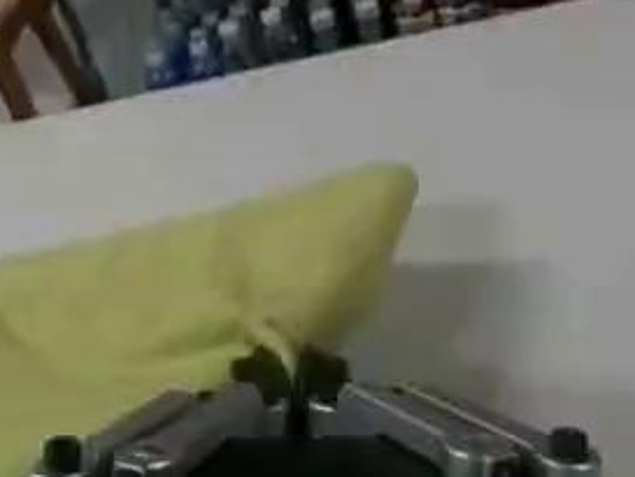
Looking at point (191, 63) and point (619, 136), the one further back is point (191, 63).
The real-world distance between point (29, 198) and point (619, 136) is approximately 32 centimeters.
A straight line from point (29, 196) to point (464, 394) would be 30 centimeters long.
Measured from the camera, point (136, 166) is 44 centimeters away.
